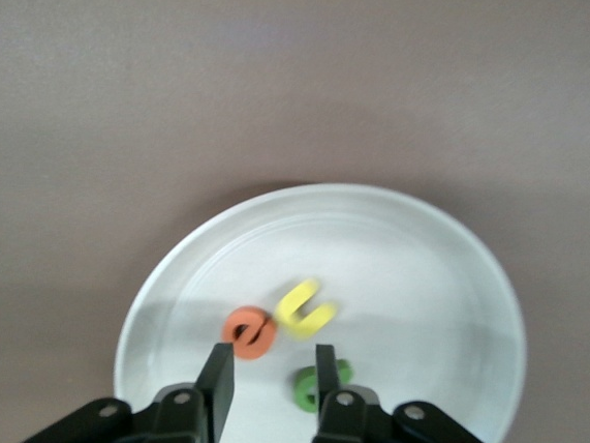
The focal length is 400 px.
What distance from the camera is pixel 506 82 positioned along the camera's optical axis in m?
0.193

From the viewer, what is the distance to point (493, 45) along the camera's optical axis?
18.9cm

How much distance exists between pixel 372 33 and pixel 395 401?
19.2 centimetres

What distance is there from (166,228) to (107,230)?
1.11 inches

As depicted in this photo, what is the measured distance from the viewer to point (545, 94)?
195 millimetres

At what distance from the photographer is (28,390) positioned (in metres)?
0.211

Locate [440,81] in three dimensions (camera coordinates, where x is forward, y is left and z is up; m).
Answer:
(0.190, -0.070, 0.067)

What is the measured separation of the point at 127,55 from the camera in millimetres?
179

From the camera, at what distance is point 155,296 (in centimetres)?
18.1

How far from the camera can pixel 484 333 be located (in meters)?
0.204

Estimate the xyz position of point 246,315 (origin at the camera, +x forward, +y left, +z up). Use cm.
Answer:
(20.0, 2.4, -4.7)

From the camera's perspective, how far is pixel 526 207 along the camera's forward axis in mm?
207

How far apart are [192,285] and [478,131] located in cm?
16.0

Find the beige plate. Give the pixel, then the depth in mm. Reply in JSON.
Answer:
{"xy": [465, 273], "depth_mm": 195}

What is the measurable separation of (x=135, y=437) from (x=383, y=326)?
13.7cm

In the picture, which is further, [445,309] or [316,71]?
[445,309]

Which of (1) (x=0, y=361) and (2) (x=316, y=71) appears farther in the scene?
(1) (x=0, y=361)
